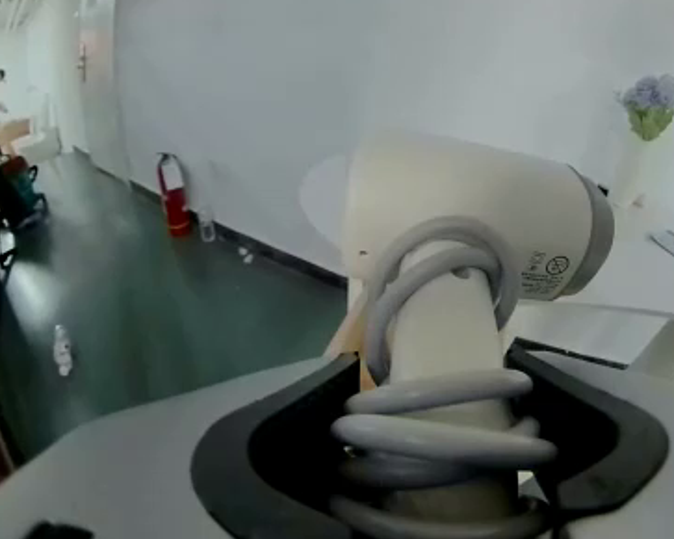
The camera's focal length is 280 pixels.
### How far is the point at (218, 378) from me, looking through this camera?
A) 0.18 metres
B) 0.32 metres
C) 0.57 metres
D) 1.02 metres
D)

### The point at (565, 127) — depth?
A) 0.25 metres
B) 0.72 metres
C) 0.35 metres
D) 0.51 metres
D)

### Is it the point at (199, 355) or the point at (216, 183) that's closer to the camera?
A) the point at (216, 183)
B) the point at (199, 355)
B)

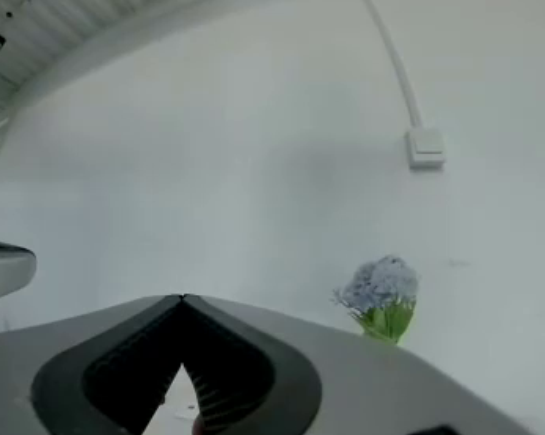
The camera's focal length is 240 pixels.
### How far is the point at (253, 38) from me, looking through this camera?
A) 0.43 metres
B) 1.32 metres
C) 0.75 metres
C)

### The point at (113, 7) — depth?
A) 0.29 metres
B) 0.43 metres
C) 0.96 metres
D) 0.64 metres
C)

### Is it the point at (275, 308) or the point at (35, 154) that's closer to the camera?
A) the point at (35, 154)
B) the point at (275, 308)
B)

